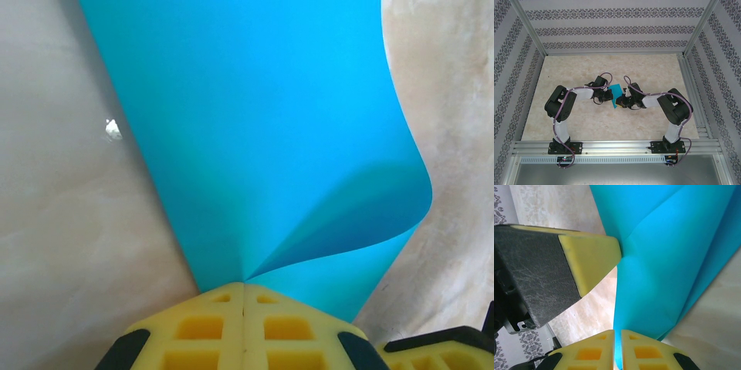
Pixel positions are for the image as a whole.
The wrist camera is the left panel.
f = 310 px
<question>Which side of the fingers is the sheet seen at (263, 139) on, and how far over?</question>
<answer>Right: 0.5 cm.</answer>
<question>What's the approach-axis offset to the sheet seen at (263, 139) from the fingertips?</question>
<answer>About 1.7 cm.</answer>
